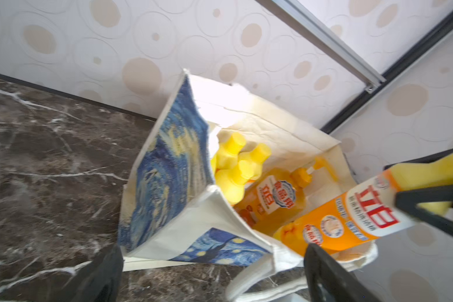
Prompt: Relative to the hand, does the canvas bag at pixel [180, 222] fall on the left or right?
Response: left

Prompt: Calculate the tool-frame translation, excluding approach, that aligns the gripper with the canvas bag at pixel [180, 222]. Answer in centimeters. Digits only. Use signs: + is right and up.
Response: -3.4, -7.6

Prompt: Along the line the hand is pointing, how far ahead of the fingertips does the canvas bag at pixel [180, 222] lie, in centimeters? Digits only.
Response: 8.9

